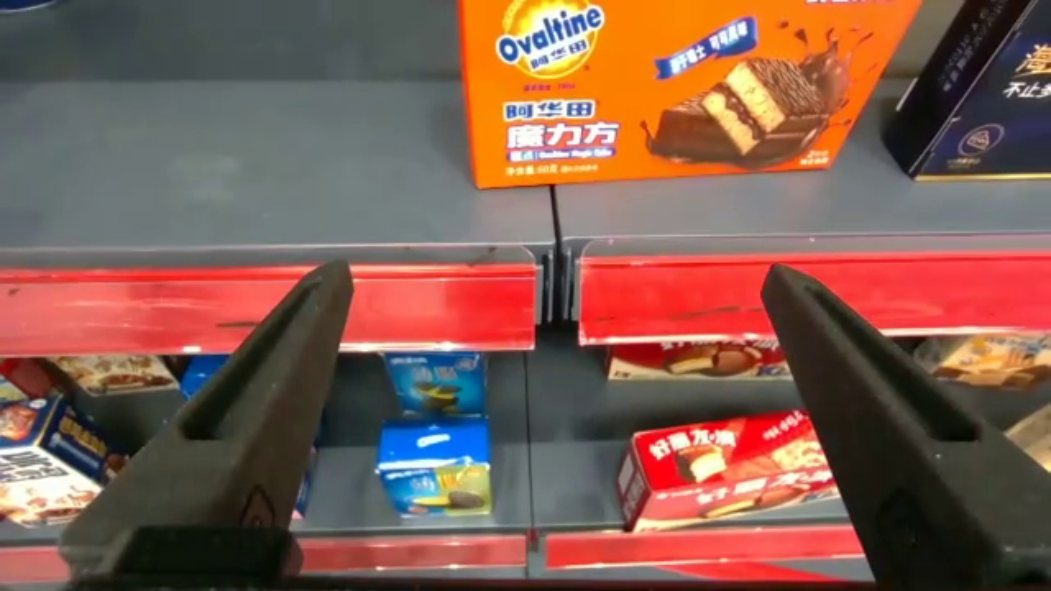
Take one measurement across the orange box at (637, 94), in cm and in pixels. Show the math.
Real size ≈ 18.9 cm
Opposite edges: (467, 94), (869, 94)
Size in pixels = 869 − 467 = 402 px
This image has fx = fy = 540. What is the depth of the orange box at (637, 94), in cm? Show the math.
Depth = focal length × real size / size in pixels = 540 × 18.9 / 402 = 25.4 cm
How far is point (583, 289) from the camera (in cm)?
25.4
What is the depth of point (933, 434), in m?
0.081
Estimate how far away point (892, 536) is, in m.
0.081
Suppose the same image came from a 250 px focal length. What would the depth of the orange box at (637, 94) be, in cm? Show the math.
Depth = focal length × real size / size in pixels = 250 × 18.9 / 402 = 11.8 cm
